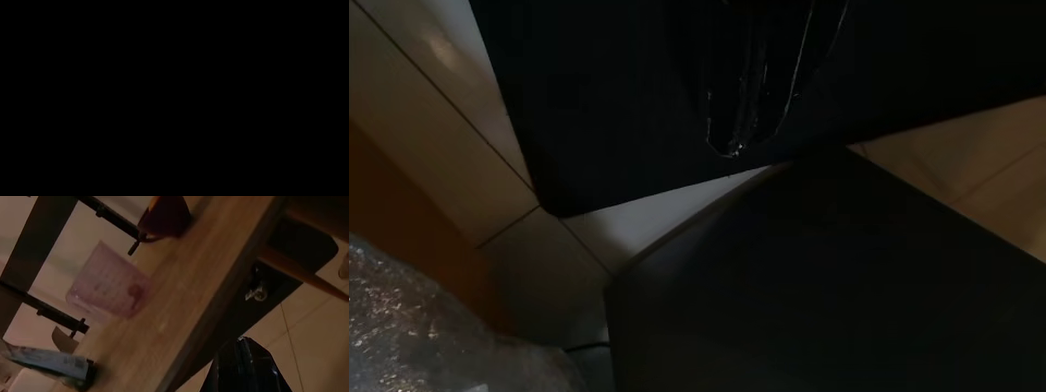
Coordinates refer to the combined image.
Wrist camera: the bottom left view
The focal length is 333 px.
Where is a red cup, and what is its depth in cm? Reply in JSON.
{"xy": [165, 206], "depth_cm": 47.1}
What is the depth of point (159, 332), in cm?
38.4
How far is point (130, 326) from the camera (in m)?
0.531
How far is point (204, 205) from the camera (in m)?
0.503
